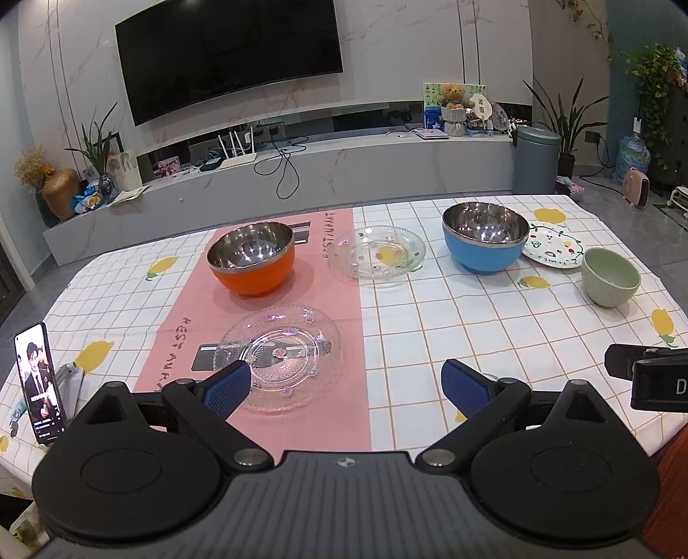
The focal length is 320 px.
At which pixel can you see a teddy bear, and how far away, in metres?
[452, 96], 1.460 metres

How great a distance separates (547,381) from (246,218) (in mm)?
1629

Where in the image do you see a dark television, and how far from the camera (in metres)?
(228, 56), 1.247 metres

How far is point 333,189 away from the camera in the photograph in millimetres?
1594

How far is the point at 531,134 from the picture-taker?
1253 mm

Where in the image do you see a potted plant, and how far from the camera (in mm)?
(568, 125), 1422 mm

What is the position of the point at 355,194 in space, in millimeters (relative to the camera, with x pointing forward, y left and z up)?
(1613, -56, 481)

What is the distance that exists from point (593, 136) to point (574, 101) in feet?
1.94

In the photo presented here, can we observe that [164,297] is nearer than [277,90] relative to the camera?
Yes

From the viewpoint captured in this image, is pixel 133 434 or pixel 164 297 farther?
pixel 164 297

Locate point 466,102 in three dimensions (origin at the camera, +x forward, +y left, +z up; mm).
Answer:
(1480, -682, 1032)

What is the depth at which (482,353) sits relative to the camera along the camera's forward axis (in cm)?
32.2

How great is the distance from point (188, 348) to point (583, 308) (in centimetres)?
53.0

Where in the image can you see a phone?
(40, 383)

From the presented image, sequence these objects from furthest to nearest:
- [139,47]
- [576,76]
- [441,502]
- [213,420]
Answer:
[576,76] → [139,47] → [213,420] → [441,502]

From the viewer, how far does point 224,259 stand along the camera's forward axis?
1.452 feet

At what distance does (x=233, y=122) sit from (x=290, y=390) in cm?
171.5

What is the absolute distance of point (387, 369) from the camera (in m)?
0.33

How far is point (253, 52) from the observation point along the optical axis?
125.2 centimetres

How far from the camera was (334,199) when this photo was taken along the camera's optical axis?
162.7cm

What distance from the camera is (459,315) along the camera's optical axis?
371mm

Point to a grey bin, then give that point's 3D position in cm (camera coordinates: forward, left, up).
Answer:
[538, 160], at (129.8, -96.7, 63.1)
